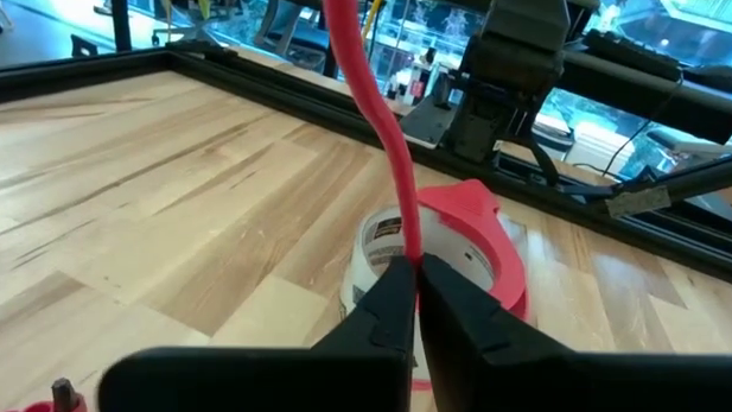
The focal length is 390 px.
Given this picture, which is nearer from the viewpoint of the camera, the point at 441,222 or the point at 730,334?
the point at 441,222

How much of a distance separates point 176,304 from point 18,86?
27.7 cm

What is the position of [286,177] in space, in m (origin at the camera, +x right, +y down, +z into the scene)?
(-0.066, -0.024, 0.321)

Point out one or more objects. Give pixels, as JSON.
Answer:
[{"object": "red wire", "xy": [380, 121]}]

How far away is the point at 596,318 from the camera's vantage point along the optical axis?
26.4cm

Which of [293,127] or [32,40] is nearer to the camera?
[293,127]

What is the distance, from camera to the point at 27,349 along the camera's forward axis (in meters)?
0.16

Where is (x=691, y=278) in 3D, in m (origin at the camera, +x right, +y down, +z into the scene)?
(0.298, 0.066, 0.343)

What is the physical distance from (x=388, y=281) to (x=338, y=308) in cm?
14.3

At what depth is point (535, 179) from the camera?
38.5 cm

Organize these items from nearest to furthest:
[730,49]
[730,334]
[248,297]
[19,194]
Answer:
[248,297] → [19,194] → [730,334] → [730,49]

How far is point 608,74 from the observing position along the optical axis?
1.979 feet

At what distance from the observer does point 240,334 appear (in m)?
0.19

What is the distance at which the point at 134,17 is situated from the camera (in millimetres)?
3269

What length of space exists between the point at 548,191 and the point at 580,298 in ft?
0.42

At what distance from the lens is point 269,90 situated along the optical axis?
0.44 metres

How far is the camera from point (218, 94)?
1.429ft

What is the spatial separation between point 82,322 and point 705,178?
459 millimetres
